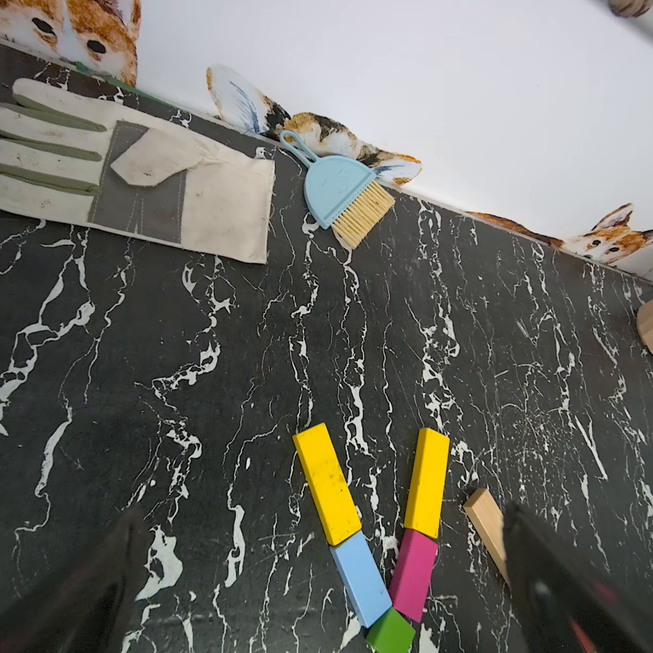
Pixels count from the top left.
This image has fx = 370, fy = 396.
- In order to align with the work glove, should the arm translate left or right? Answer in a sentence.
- The answer is left.
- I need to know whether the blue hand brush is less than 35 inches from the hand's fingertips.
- Yes.
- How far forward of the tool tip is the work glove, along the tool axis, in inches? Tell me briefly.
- 12.1 inches from the fingertips.
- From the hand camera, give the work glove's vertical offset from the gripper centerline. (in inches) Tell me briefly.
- Approximately 1.7 inches up.
